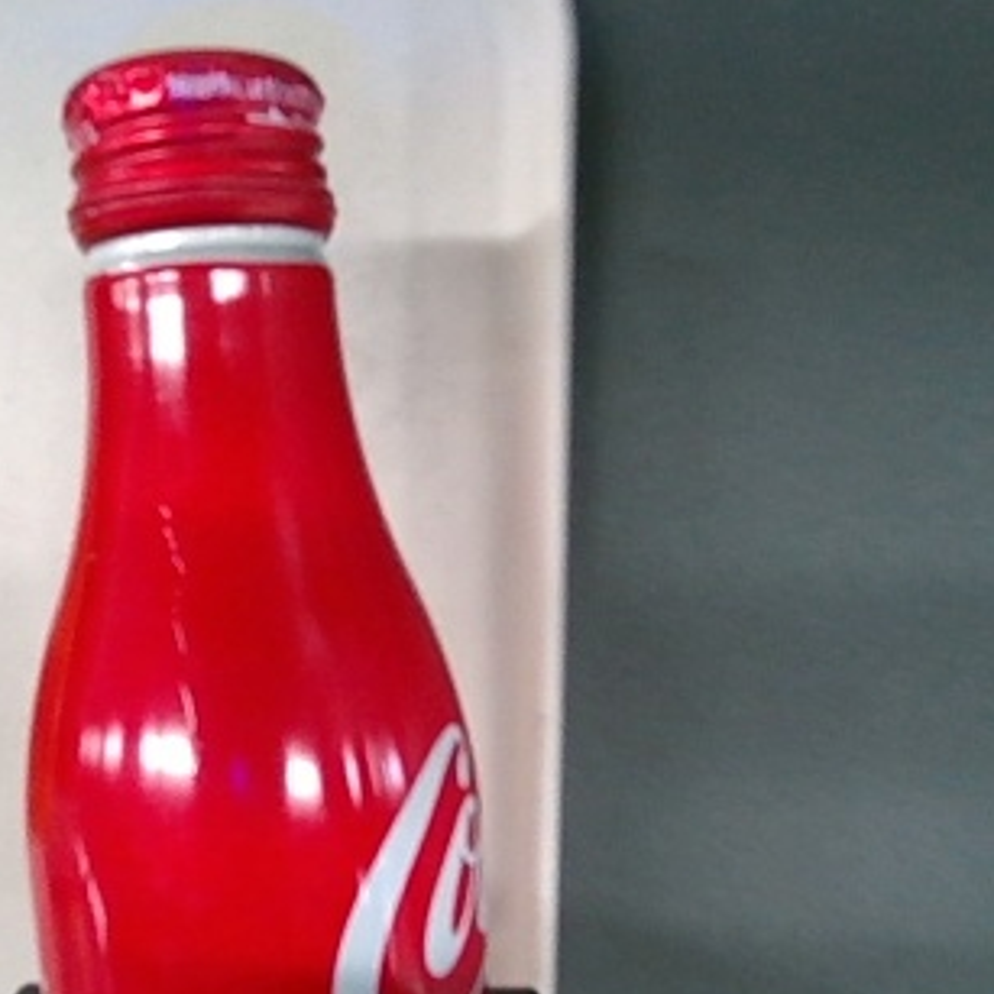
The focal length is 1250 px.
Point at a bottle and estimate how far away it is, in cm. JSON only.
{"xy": [250, 798], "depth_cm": 11.2}
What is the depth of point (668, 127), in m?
0.197
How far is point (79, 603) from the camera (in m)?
0.120
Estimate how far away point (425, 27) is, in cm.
19.5
